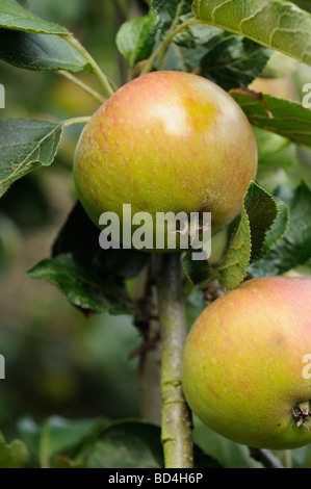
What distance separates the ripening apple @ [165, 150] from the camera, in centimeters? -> 36.0 cm
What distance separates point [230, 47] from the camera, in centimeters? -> 42.1 cm
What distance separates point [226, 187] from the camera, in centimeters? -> 37.4 cm
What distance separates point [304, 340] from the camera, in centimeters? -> 35.5 cm
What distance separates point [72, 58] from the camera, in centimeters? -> 42.0 cm
